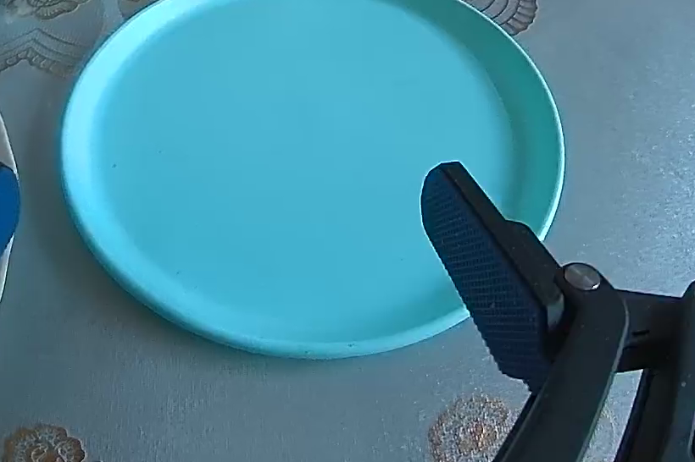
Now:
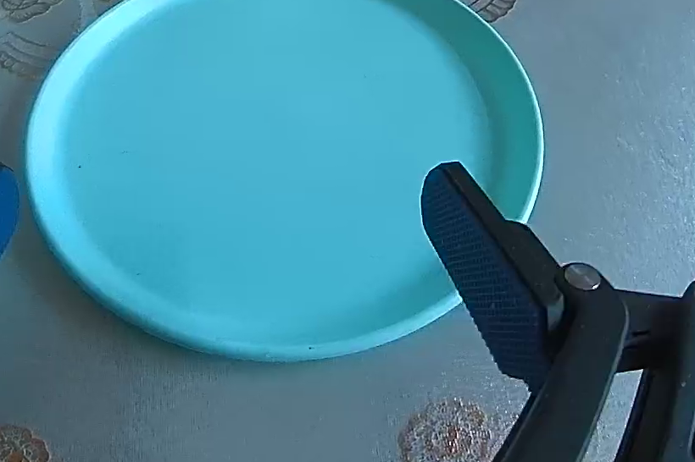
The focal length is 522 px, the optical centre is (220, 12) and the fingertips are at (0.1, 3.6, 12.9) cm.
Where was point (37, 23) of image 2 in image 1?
[64, 21]
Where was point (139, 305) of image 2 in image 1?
[177, 303]
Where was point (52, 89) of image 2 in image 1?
[85, 88]
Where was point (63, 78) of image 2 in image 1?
[95, 77]
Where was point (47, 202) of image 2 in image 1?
[83, 199]
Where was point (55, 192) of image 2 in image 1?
[90, 190]
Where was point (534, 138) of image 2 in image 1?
[556, 150]
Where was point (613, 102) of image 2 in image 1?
[628, 115]
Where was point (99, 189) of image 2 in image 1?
[132, 187]
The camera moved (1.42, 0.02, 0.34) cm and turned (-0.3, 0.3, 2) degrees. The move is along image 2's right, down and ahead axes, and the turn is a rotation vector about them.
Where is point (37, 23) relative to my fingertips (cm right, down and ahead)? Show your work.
Same point in image 1: (64, 21)
Lens distortion: too large to triangulate
Depth by eye ≈ 28.0 cm
Right of the camera ≈ -10.2 cm
Down from the camera ≈ 0.6 cm
From the fingertips = (right, down, depth) − fingertips = (-10.2, 0.6, 28.0) − (0.1, 3.6, 12.9) = (-10.3, -3.0, 15.1) cm
Would closing now pinch that exact spot? no
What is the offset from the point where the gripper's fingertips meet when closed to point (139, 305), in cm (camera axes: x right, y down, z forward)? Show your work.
Same point in image 1: (177, 303)
Lens distortion: too large to triangulate
Depth by eye ≈ 13.6 cm
Right of the camera ≈ -2.4 cm
Down from the camera ≈ 8.7 cm
From the fingertips = (right, down, depth) − fingertips = (-2.4, 8.7, 13.6) − (0.1, 3.6, 12.9) = (-2.5, 5.1, 0.7) cm
Would closing now pinch that exact spot? no
